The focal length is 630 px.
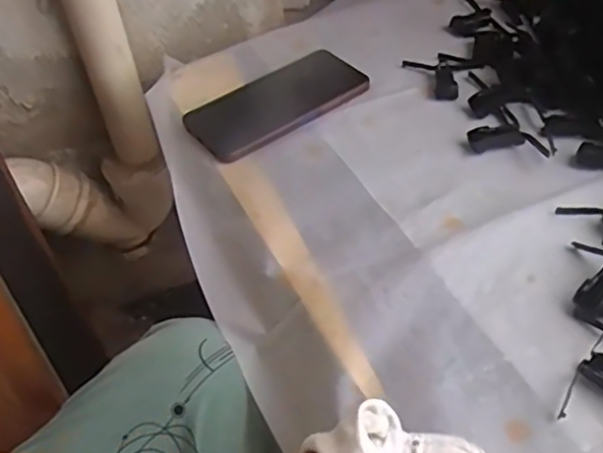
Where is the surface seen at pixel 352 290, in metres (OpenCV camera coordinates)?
(0.035, 0.042, 0.417)

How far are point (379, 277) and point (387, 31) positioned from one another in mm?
332

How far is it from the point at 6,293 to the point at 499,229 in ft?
1.778

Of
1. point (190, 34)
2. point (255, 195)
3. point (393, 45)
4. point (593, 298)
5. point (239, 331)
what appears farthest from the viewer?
point (190, 34)

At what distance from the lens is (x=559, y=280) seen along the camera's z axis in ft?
1.399

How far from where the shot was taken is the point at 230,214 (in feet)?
1.658

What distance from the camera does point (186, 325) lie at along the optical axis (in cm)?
45.5

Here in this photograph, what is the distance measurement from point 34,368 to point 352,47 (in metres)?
0.521

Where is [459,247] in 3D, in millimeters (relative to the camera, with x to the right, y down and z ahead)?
(113, 15, 436)

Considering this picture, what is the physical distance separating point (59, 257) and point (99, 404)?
460 millimetres

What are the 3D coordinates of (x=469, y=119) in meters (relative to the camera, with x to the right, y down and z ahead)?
(0.153, -0.096, 0.556)

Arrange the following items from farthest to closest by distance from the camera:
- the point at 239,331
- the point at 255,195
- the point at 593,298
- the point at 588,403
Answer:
the point at 255,195 → the point at 239,331 → the point at 593,298 → the point at 588,403

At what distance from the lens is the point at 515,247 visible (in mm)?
439

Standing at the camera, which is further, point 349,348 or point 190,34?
point 190,34

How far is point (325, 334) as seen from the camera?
0.405 metres

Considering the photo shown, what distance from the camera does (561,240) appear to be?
44.1 cm

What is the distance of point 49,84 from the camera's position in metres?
0.703

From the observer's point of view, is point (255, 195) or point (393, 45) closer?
point (255, 195)

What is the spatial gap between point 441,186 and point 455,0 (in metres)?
0.291

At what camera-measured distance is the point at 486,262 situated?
43.4 centimetres

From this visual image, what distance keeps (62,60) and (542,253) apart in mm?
530

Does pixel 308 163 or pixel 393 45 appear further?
pixel 393 45

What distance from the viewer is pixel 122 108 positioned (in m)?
0.700
